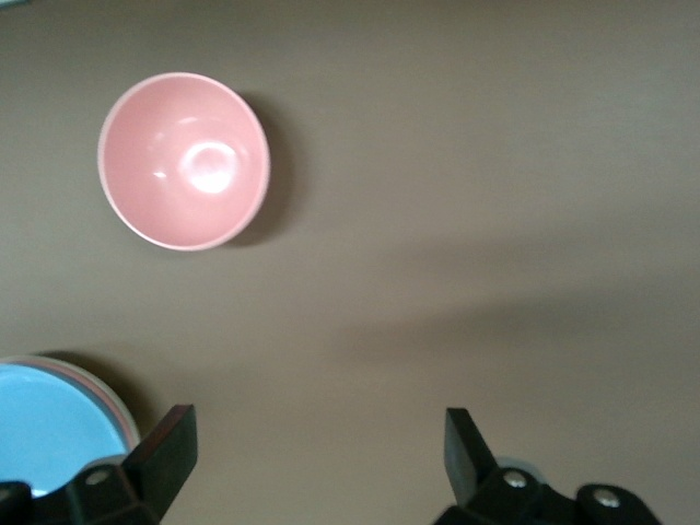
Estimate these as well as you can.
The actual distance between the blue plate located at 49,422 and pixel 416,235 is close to 39.7 cm.
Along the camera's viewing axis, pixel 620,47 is 34.7 cm out.
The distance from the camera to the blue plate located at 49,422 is 40.9 cm.
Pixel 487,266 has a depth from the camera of 37.2 cm.
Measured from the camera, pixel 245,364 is 40.2 cm away.
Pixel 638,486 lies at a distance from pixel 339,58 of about 47.6 cm.
